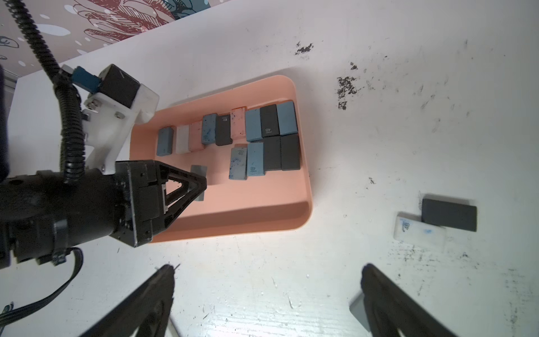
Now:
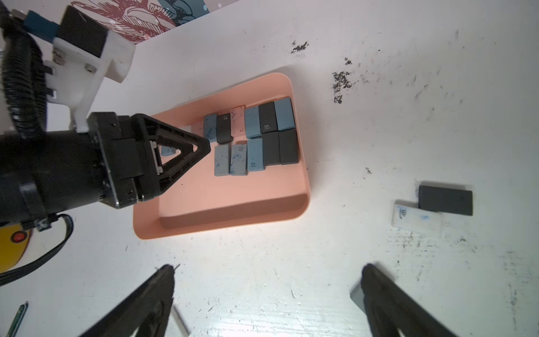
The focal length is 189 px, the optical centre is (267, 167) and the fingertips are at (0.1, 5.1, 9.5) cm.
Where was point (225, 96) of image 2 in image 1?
[225, 96]
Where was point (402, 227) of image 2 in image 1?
[404, 241]
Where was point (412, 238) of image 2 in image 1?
[414, 252]
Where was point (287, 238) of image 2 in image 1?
[286, 247]
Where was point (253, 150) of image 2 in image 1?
[253, 154]
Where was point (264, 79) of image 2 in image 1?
[267, 81]
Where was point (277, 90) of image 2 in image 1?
[280, 93]
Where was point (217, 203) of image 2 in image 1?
[215, 207]
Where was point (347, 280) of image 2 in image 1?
[347, 292]
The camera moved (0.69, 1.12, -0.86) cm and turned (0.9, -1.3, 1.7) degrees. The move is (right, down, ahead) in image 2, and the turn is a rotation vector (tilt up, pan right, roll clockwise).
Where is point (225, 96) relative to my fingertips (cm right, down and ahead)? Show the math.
Same point in image 1: (225, 96)
Lens distortion: small
Corrected for the turn = (225, 96) rotated by (-0.9, 1.3, -1.7) degrees = (228, 101)
Disparity in y = 101 - 96 = 5 px, too small to triangulate
Depth ≈ 29.1 cm
Right of the camera ≈ -6.5 cm
Down from the camera ≈ -10.2 cm
From the fingertips = (right, down, depth) - fingertips = (-6.5, -10.2, 29.1) - (0.1, 5.1, 9.5) = (-6.6, -15.3, 19.6) cm
Is that point where the fingertips would close? no
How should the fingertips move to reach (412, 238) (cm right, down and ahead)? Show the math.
Same point in image 1: (414, 252)
Lens distortion: small, but non-square pixels can throw off triangulation
Depth ≈ 21.5 cm
Right of the camera ≈ 16.5 cm
Down from the camera ≈ 7.6 cm
From the fingertips = (right, down, depth) - fingertips = (16.5, 7.6, 21.5) - (0.1, 5.1, 9.5) = (16.4, 2.5, 12.0) cm
Is that point where the fingertips would close? no
